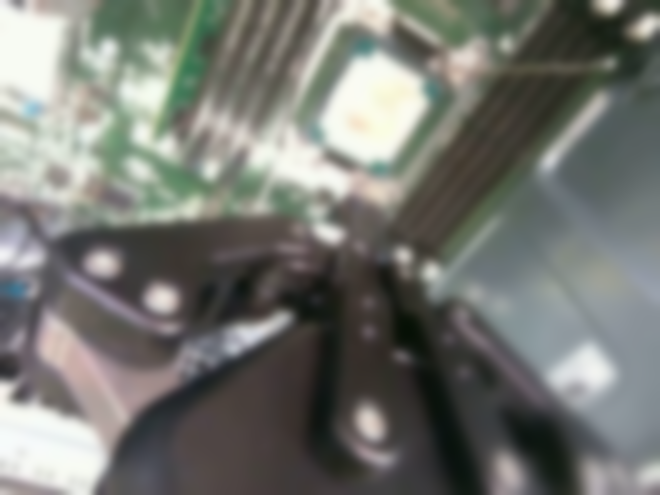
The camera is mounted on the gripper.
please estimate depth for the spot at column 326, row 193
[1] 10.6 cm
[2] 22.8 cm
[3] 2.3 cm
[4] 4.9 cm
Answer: 2
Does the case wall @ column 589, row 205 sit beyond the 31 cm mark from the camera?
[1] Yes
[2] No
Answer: 2
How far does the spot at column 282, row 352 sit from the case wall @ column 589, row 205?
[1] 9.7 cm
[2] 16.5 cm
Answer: 2
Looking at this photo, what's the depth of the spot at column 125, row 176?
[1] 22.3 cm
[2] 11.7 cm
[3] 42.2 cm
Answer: 1
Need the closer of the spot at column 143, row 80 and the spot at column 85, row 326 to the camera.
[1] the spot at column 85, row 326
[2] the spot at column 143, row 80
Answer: 1
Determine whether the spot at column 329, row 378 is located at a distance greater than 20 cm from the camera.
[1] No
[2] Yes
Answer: 1
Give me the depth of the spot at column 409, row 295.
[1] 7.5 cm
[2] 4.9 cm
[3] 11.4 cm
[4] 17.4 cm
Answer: 3
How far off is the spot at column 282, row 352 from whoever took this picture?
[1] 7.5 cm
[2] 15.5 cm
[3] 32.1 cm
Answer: 1
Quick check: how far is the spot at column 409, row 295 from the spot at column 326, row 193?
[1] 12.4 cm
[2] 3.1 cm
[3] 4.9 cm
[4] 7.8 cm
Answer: 1
